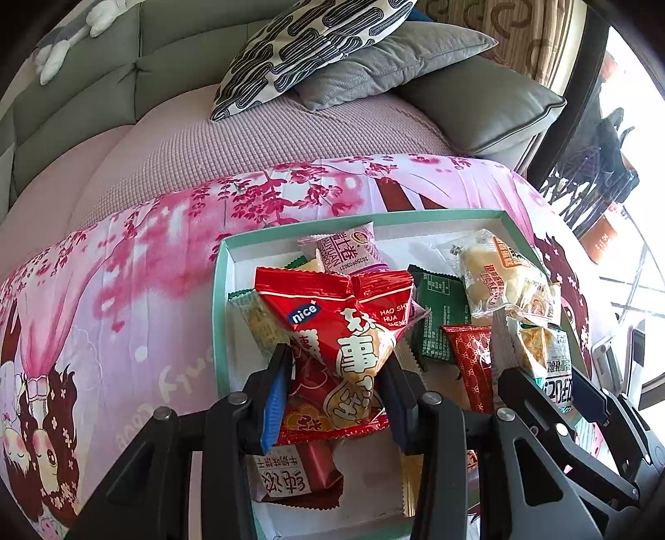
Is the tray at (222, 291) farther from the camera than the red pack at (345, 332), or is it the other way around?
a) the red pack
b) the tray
b
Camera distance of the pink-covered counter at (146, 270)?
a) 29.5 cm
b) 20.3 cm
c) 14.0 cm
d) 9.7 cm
b
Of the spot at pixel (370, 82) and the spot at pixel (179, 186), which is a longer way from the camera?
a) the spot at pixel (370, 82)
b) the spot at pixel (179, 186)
a
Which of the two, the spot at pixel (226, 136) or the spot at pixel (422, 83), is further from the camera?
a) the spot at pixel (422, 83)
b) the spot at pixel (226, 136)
a
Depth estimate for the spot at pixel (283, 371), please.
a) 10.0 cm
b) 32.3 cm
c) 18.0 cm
a
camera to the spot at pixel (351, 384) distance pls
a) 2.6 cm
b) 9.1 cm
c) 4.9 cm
b
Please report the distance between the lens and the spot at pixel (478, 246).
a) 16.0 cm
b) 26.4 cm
a
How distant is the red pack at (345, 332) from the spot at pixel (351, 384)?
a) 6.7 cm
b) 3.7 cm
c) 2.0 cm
c
